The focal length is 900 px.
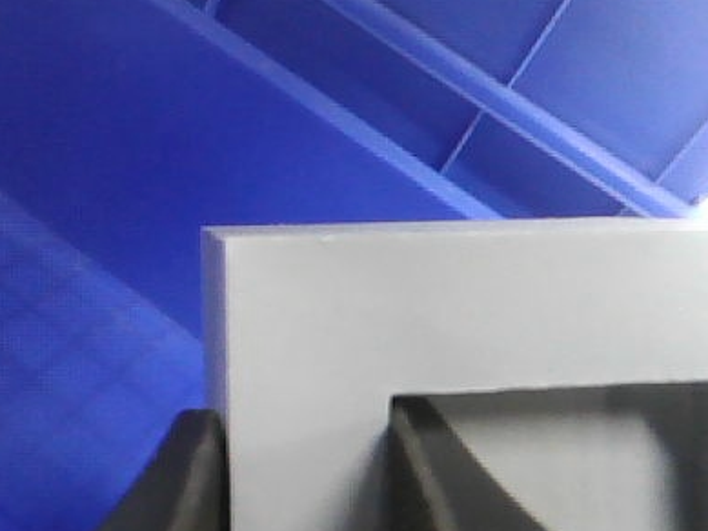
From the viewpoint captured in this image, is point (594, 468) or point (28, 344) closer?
point (594, 468)

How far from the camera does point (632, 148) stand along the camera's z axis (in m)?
0.53

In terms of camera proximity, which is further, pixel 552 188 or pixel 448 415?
pixel 552 188

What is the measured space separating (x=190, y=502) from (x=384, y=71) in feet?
1.65

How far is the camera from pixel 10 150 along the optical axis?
0.51 metres

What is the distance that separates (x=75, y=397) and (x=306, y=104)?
7.33 inches

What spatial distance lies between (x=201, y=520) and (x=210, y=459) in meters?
0.01

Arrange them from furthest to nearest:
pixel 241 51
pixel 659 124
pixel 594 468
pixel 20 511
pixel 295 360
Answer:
pixel 659 124 → pixel 241 51 → pixel 20 511 → pixel 594 468 → pixel 295 360

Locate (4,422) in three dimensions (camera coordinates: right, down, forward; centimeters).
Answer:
(-16.4, 7.4, 41.8)

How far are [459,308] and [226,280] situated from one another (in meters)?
0.03

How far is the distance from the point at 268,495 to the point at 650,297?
0.06 metres

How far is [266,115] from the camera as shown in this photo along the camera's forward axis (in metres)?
0.43

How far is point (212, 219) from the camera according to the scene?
0.47 metres

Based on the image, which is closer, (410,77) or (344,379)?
(344,379)

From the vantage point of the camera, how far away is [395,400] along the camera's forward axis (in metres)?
0.12

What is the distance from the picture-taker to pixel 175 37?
436 millimetres

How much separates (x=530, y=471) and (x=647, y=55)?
16.46 inches

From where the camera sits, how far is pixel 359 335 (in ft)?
0.38

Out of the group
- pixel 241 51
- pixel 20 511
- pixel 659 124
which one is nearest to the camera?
pixel 20 511

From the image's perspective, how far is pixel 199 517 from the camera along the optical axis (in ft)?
0.30

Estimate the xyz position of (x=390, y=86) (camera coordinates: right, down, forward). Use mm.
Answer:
(23, -115, 574)

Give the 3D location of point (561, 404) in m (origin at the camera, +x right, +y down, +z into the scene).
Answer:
(0.030, 0.020, 0.134)

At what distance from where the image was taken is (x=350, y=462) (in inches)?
4.55
